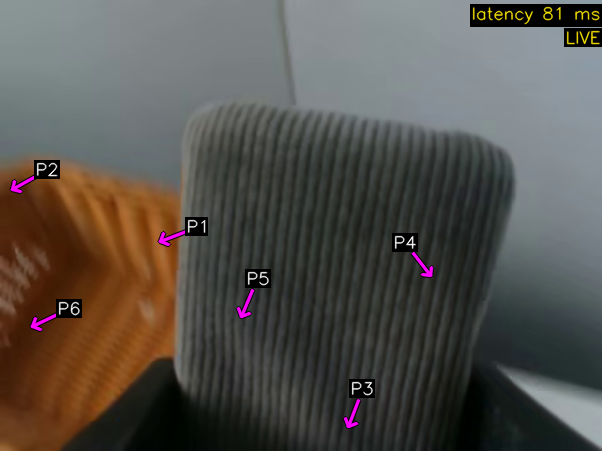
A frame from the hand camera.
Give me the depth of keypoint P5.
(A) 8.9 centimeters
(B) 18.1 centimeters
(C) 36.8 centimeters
A
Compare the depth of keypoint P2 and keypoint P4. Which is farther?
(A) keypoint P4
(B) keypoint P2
B
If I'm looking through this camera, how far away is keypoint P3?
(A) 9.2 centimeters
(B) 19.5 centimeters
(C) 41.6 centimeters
A
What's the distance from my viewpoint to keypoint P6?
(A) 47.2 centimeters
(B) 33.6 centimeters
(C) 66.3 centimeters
A
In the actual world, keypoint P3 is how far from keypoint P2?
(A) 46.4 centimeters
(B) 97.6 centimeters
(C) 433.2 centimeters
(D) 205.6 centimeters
A
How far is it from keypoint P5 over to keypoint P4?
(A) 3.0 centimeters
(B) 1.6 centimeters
A
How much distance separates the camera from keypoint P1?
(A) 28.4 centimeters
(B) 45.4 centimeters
B
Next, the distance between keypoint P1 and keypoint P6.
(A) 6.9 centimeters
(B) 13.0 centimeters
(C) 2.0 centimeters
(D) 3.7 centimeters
B
